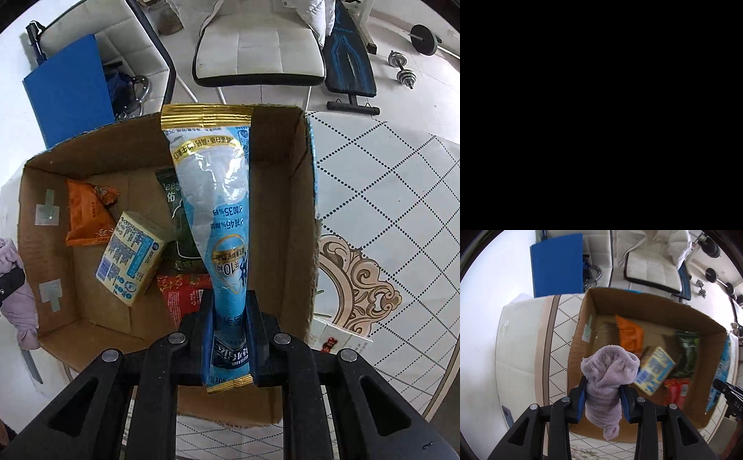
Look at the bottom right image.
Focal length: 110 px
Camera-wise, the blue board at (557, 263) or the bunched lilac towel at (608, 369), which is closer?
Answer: the bunched lilac towel
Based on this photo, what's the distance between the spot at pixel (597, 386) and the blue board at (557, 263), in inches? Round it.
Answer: approx. 25 inches
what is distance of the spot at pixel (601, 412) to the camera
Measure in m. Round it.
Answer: approx. 0.10 meters
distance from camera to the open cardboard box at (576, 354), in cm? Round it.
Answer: approx. 17 centimeters
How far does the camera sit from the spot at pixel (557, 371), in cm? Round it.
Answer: approx. 27 centimeters
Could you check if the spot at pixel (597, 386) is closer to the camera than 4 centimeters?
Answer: no
